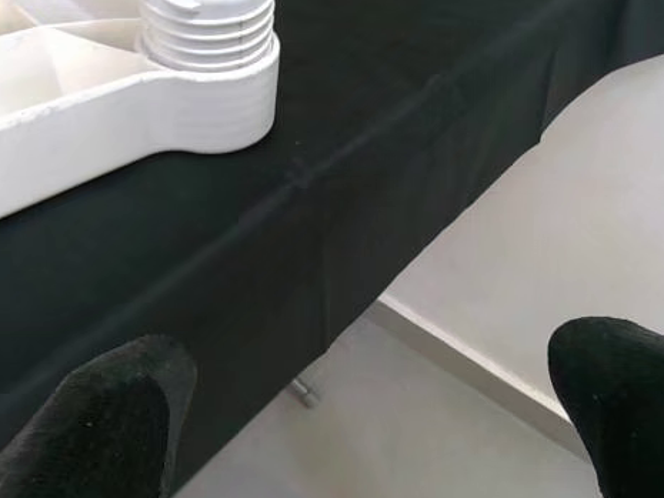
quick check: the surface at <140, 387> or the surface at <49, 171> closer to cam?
The surface at <140, 387> is closer.

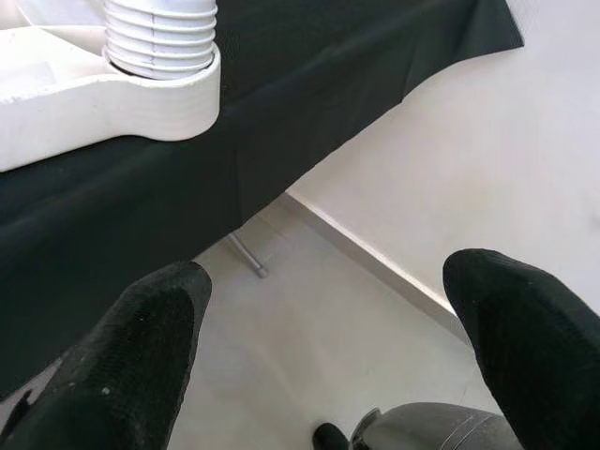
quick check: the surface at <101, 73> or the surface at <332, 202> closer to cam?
The surface at <101, 73> is closer.

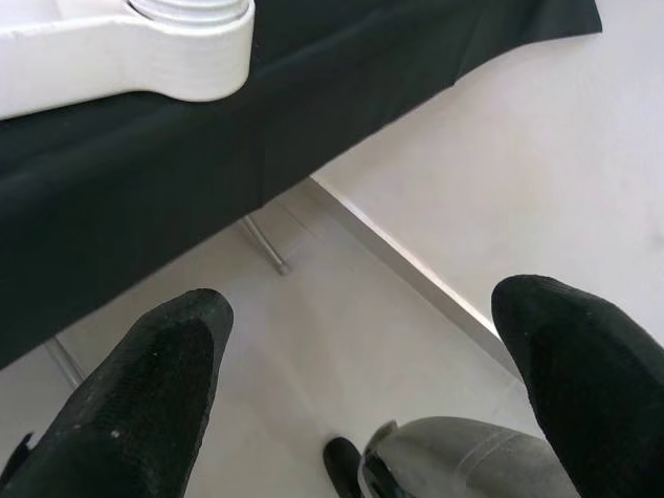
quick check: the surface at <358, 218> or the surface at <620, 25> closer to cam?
The surface at <620, 25> is closer.

